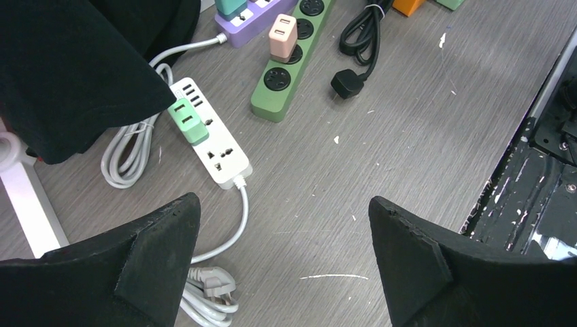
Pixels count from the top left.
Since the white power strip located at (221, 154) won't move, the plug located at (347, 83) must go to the left in the image to meet it.
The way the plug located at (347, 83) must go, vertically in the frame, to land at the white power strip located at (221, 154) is down.
